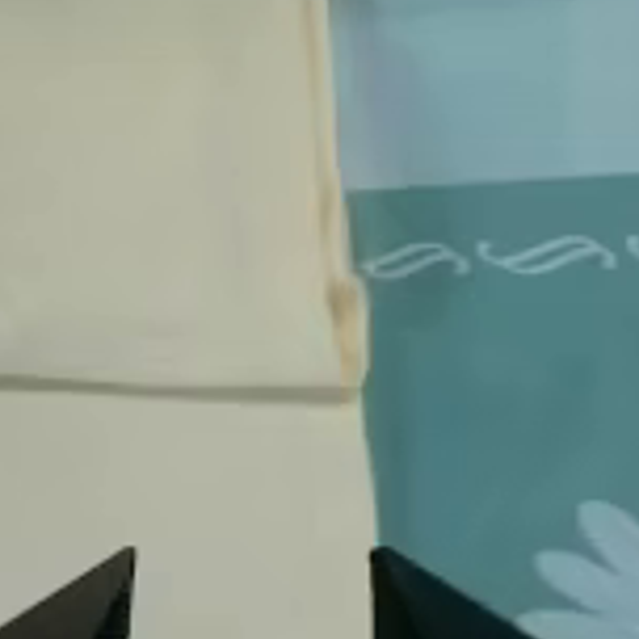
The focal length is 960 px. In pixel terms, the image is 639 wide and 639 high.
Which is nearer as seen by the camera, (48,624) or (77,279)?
(48,624)

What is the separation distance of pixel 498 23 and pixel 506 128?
2.5cm

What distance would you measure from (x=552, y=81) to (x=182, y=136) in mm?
95

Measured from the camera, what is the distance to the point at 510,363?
26.6 cm

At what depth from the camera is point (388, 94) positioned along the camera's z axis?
0.811ft

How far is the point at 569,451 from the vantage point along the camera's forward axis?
0.271m

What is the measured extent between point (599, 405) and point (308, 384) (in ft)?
0.263

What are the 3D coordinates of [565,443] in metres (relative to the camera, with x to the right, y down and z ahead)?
(0.068, 0.035, 0.271)

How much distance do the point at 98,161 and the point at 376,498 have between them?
0.128 m

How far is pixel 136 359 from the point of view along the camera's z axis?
0.293m

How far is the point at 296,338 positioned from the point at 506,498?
0.250ft

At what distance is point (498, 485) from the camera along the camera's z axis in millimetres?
279

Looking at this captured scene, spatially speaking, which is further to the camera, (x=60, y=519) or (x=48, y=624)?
(x=60, y=519)

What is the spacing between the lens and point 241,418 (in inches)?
11.50

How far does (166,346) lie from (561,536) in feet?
0.415

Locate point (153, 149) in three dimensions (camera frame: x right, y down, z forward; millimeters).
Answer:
(-46, -47, 266)

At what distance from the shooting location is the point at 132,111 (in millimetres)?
263

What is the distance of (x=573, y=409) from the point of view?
26.7 centimetres

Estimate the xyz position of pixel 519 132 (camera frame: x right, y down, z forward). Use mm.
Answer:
(48, -45, 244)

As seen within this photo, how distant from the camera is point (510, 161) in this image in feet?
0.811
